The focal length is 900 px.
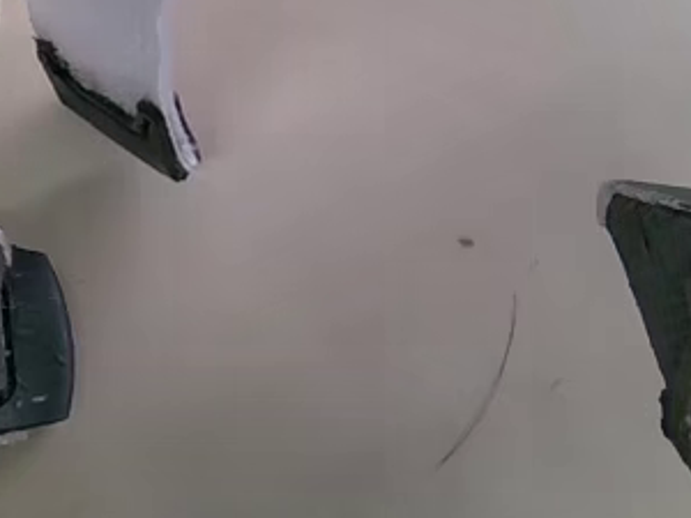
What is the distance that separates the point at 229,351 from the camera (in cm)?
11.6

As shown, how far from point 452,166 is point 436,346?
0.079ft

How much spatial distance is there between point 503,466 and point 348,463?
0.018 metres

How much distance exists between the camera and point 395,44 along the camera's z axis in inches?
4.95

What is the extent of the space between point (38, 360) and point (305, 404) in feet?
0.111

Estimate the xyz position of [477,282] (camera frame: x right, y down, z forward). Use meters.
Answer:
(0.017, 0.003, 0.119)

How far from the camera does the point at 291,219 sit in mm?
120

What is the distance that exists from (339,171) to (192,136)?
0.021m

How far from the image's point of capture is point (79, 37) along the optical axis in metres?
0.102

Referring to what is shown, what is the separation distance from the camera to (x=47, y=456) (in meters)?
0.110

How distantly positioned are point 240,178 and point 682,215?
5.7 cm

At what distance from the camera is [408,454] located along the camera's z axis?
0.370ft

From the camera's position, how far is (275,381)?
4.51 inches

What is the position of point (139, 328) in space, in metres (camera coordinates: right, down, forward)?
(-0.027, 0.009, 0.116)

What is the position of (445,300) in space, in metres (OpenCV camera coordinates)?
(0.012, 0.005, 0.118)

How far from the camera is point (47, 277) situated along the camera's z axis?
114 mm

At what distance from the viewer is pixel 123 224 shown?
120mm
